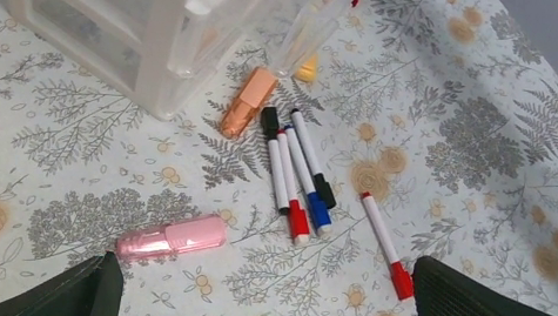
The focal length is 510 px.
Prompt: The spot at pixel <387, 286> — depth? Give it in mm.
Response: about 453 mm

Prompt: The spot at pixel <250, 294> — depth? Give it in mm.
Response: about 404 mm

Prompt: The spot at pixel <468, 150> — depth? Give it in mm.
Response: about 568 mm

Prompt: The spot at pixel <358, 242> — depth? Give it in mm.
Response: about 463 mm

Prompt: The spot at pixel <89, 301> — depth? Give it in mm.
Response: about 120 mm

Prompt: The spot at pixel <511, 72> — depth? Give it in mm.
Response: about 659 mm

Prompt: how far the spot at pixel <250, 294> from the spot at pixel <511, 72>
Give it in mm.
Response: about 465 mm

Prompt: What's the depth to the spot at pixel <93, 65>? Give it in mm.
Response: about 431 mm

